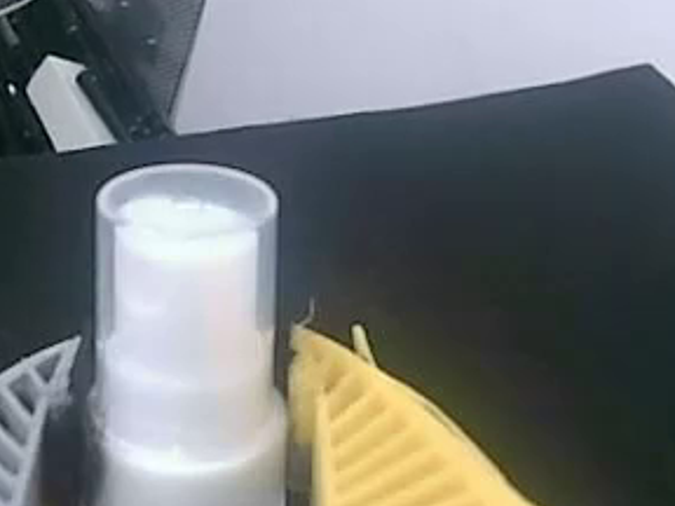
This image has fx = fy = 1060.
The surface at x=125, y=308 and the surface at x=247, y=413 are 2 centimetres apart.
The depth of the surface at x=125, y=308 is 11 centimetres.
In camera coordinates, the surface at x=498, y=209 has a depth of 61 centimetres.
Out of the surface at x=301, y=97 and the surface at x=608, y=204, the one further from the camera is the surface at x=301, y=97.
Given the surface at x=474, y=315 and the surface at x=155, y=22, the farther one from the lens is the surface at x=155, y=22.
